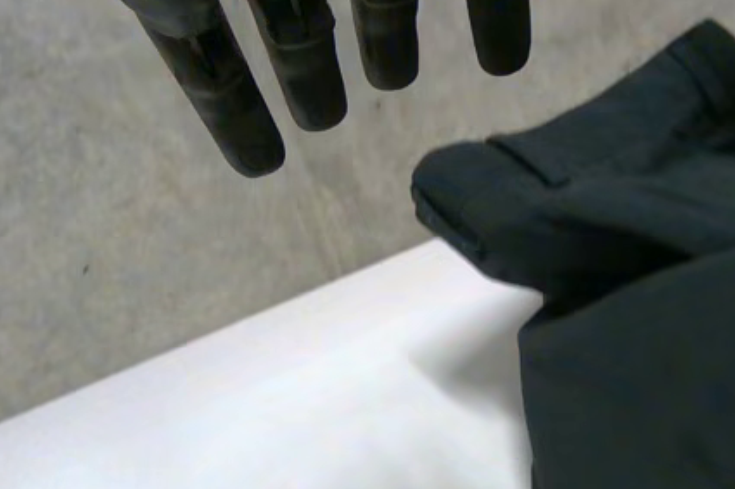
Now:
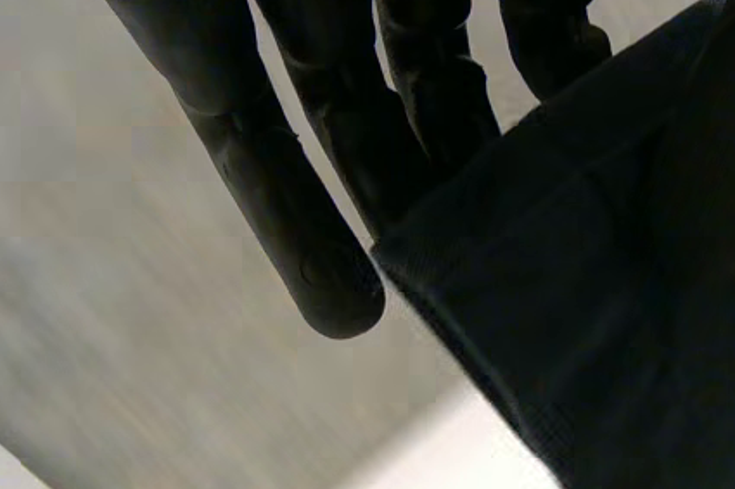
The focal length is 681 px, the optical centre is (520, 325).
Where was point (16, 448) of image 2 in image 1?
out of view
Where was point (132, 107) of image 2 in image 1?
out of view
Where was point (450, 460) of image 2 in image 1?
[86, 439]
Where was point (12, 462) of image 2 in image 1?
out of view
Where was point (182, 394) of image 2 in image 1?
out of view
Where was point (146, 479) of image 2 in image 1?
out of view
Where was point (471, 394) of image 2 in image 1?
[160, 364]
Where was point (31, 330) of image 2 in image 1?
out of view
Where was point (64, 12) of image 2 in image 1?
out of view
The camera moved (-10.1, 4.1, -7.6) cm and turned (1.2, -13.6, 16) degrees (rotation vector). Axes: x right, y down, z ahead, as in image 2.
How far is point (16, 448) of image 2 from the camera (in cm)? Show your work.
In image 1: out of view, so can't triangulate
Estimated depth ≈ 65.7 cm
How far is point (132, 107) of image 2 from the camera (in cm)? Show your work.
In image 1: out of view, so can't triangulate
Estimated depth ≈ 64.7 cm
